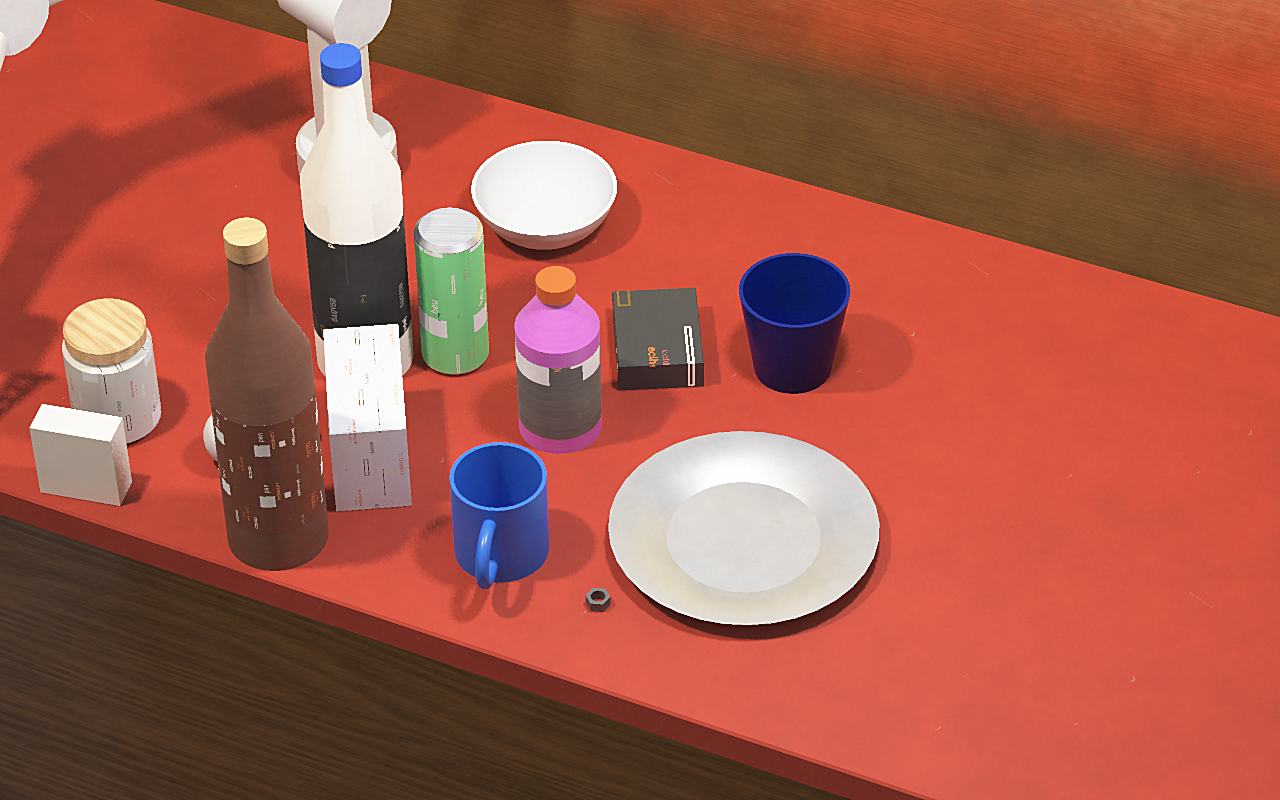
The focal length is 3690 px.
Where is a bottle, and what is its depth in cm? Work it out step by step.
Location: (264, 415)
Edge pixels: (210, 400), (314, 388)
Apparent span = √((314 - 210)² + (400 - 388)²) = 105 px
Actual span ≈ 7.5 cm
Depth = focal length × actual span / apparent span = 3690 × 7.5 / 105 = 263.6 cm
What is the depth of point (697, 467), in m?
2.800
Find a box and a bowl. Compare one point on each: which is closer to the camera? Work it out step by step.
Box: at (367, 417), depth ≈ 273.9 cm
Bowl: at (544, 193), depth ≈ 304.0 cm
Comparison: 273.9 < 304.0
Answer: box
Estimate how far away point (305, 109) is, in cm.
313.2
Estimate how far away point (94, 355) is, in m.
2.769
